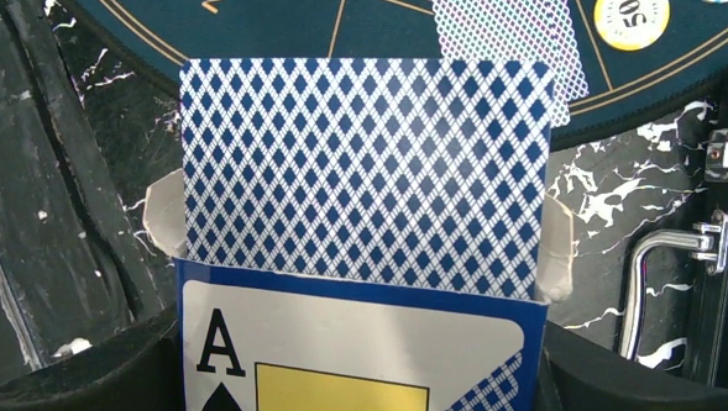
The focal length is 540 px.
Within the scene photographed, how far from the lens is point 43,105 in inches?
13.34

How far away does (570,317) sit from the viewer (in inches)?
12.63

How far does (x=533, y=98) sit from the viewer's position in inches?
3.16

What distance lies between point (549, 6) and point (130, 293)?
12.15 inches

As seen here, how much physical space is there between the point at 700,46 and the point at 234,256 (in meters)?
0.308

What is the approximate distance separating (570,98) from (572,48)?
27 mm

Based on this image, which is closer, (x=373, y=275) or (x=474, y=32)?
(x=373, y=275)

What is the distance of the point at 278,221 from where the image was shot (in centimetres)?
9.0

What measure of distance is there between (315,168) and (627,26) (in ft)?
0.910

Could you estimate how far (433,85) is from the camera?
0.084m

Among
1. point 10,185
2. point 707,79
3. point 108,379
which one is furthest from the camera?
point 10,185

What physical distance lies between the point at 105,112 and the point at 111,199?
0.179 feet

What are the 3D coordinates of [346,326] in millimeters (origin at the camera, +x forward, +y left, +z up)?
(89, 3, -20)

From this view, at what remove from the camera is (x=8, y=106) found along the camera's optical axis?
340 millimetres

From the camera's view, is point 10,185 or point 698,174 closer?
point 698,174

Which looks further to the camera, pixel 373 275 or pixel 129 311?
pixel 129 311

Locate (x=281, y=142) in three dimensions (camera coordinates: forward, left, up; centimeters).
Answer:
(9.0, 1.4, 1.1)

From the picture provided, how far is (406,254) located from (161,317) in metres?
0.054

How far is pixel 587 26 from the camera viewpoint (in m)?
0.302

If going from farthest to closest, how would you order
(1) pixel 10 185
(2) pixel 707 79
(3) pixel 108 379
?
(1) pixel 10 185 → (2) pixel 707 79 → (3) pixel 108 379

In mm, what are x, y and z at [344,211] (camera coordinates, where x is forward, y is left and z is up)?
(88, 3, -1)

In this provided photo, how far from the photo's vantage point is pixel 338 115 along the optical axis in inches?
3.46

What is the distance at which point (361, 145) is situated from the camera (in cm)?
8.7
